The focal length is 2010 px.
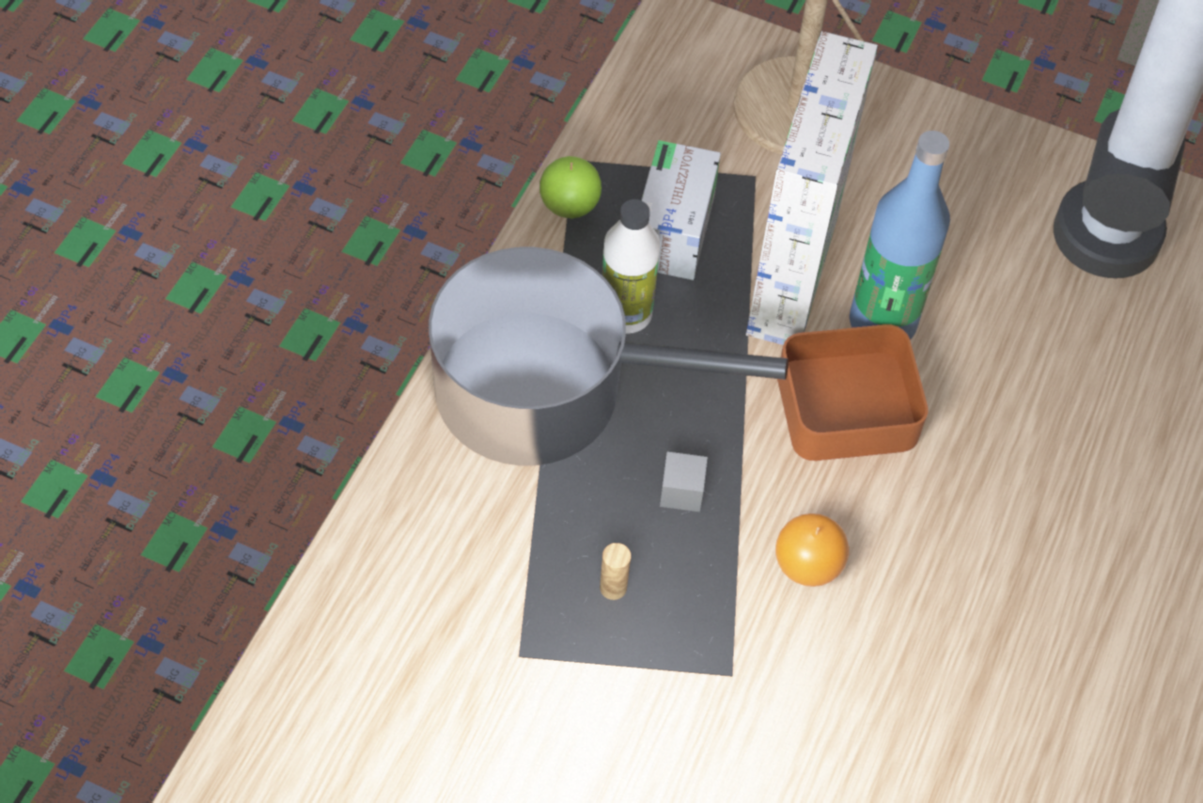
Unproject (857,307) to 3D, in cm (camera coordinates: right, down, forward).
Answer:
(27.6, -10.2, 216.0)

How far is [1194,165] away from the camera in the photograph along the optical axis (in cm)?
318.8

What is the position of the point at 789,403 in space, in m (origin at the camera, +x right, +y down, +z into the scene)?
(0.197, 0.002, 2.100)

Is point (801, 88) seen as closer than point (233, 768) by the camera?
No

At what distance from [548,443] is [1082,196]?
692 mm

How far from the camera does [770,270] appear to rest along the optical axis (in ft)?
6.802

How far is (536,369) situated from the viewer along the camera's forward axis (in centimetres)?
214.0

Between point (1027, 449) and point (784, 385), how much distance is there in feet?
0.873

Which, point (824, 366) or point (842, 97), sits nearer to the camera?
point (842, 97)

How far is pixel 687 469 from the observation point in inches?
80.23

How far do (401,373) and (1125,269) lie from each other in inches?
43.78

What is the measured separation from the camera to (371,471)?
6.793 ft

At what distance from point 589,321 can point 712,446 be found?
0.624 ft

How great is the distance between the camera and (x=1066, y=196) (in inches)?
89.07

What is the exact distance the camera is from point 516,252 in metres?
2.090

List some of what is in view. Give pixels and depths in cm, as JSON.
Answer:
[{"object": "pot", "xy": [543, 355], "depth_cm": 214.9}, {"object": "box", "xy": [680, 203], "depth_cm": 217.5}]

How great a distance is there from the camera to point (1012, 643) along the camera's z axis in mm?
1997

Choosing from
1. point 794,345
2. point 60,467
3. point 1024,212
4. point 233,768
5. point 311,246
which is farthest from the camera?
point 311,246
